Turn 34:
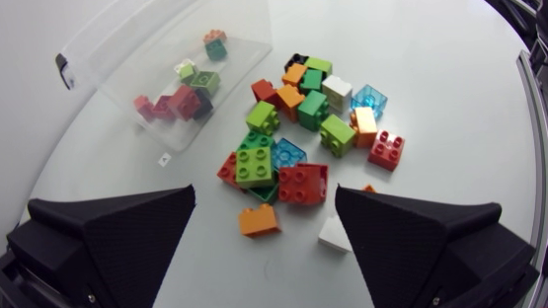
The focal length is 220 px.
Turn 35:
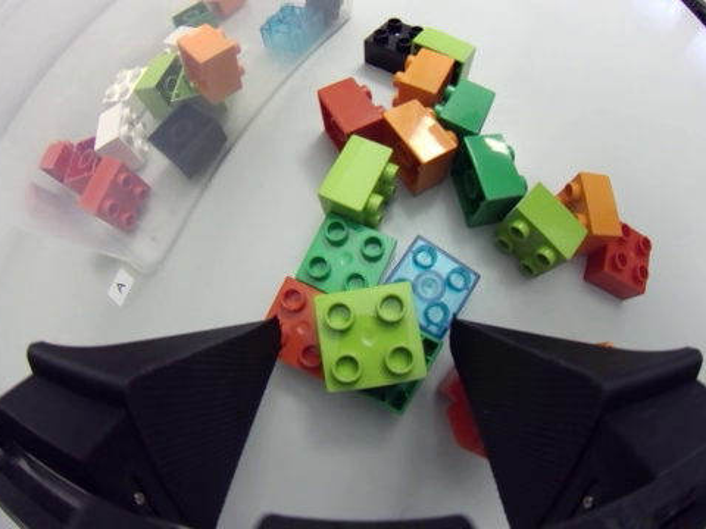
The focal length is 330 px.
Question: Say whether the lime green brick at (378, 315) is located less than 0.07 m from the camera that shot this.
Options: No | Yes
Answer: No

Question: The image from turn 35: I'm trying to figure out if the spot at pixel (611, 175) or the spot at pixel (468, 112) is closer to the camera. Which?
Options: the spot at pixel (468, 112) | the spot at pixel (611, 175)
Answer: the spot at pixel (468, 112)

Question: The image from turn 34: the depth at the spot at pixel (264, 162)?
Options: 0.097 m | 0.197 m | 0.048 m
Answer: 0.197 m

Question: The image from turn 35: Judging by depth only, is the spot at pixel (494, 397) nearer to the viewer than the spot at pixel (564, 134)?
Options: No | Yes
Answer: Yes

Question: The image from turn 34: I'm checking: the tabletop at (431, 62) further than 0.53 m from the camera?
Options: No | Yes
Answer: No

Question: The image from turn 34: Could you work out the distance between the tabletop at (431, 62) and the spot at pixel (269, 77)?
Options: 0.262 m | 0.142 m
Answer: 0.262 m

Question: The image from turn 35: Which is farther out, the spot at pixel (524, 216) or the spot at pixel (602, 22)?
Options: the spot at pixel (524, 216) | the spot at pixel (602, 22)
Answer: the spot at pixel (602, 22)

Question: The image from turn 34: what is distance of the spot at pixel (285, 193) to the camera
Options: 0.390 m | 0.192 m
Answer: 0.192 m

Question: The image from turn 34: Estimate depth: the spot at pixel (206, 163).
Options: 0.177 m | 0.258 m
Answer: 0.258 m

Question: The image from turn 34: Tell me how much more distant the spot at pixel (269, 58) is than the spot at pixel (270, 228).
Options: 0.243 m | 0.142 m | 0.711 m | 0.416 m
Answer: 0.142 m

